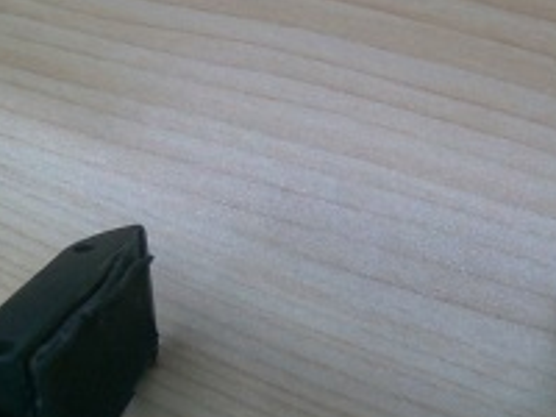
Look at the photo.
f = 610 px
* **viewer distance to the spot at pixel (396,179) (millimetres):** 118
* **true distance the spot at pixel (346,376) to the spot at pixel (65,351) (millimetres):** 51
* **nearest to cam (the spot at pixel (237,218)|the spot at pixel (65,351)):** spot at pixel (65,351)
* **far object the spot at pixel (93,98) vs the spot at pixel (346,376):** spot at pixel (93,98)
* **measured distance the spot at pixel (549,48) to the spot at pixel (237,218) (millimetres):** 79
* **the spot at pixel (549,48) depth beyond the spot at pixel (268,287) (millimetres):** 22
